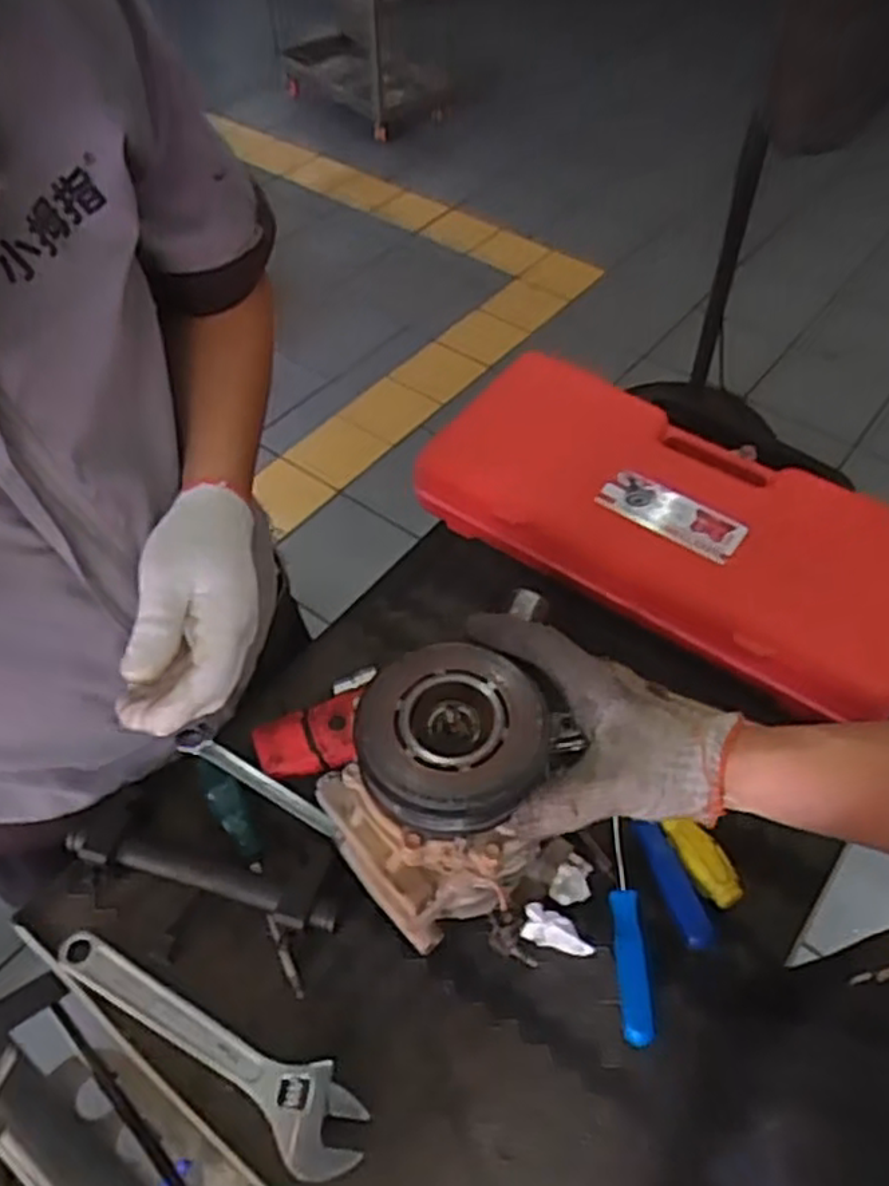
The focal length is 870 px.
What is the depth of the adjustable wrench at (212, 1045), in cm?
57.5
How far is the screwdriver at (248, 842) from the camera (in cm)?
63.1
